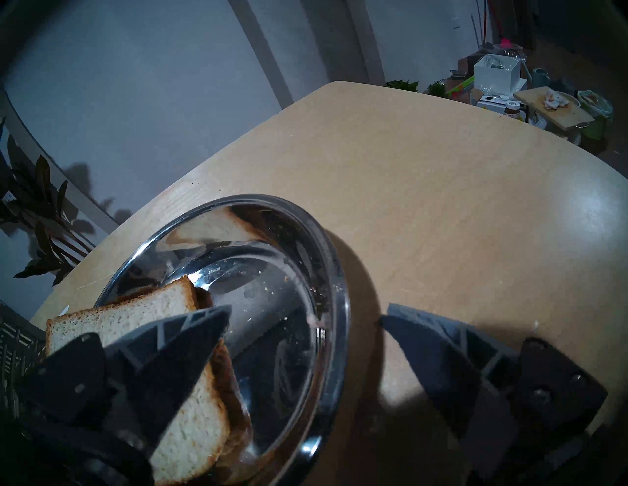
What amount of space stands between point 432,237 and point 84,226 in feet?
5.668

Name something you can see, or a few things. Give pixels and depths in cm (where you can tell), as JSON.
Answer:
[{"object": "tabletop", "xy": [442, 189], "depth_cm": 15.7}, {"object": "steel dish", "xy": [334, 299]}]

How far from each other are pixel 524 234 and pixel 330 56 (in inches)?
73.81

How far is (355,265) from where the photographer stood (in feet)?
0.482

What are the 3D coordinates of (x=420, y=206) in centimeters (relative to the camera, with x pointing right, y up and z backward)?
(7.3, 2.4, -15.5)

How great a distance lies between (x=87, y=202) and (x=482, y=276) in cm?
181.8

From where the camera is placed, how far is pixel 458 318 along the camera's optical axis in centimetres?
10.7

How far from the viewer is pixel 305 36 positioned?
1.347 metres

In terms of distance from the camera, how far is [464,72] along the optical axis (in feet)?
5.573

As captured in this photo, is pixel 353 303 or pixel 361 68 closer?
pixel 353 303

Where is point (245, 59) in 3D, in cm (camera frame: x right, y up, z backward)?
(-34.6, 97.8, -114.7)

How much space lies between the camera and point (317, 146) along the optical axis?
0.249m

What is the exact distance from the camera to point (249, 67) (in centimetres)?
117.8

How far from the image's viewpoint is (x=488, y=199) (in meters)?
0.139

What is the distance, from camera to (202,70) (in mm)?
1088

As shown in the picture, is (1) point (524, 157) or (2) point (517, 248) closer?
(2) point (517, 248)

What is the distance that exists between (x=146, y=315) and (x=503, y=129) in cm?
31.0

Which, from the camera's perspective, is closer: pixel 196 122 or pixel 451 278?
pixel 451 278
